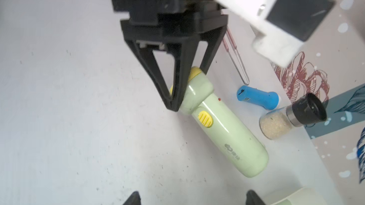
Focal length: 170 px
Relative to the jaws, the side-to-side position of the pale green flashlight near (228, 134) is 3.3 centimetres right.
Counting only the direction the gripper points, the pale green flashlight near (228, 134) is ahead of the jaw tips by 7.4 centimetres.
